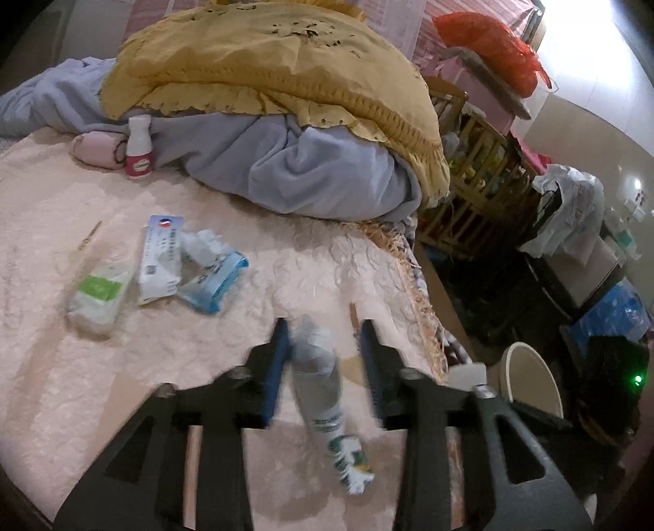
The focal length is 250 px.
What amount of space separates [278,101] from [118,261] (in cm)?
30.6

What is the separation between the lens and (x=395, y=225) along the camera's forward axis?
1.357 ft

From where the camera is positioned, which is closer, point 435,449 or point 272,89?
point 435,449

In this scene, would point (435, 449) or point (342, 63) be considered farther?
point (342, 63)

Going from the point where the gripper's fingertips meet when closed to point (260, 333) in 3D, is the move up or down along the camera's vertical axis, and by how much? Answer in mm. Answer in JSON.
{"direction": "down", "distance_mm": 30}

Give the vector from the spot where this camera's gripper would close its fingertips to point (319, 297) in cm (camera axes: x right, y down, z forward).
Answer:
(-0.4, 0.0, 15.7)

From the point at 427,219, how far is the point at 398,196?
2.472ft

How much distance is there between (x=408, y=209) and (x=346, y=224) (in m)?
0.11

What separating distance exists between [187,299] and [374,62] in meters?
0.44

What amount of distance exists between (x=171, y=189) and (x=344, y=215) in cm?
26.8

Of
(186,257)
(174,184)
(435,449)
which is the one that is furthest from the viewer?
(174,184)

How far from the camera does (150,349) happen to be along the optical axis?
178 mm

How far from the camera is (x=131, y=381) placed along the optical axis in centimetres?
14.9

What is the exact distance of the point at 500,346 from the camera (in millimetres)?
1150

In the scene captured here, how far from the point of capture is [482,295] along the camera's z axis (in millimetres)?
1278

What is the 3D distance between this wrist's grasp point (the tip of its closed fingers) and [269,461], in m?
0.12

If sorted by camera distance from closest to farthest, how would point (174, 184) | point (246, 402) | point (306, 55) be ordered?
point (246, 402)
point (306, 55)
point (174, 184)

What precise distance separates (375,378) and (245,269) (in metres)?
0.23

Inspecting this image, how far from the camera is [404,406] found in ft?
0.21

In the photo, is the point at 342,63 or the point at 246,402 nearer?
the point at 246,402

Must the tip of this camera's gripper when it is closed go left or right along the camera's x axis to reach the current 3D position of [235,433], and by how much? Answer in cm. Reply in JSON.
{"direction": "left", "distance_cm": 2.3}

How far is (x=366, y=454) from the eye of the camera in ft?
0.54

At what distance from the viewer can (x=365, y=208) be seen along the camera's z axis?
13.99 inches

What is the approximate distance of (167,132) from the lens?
0.982ft

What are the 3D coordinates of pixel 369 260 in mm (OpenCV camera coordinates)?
(64, -9, 347)

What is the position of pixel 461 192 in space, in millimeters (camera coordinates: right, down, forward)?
(590, -321, 934)

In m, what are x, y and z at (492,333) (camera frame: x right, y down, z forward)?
(0.903, 0.358, 1.093)
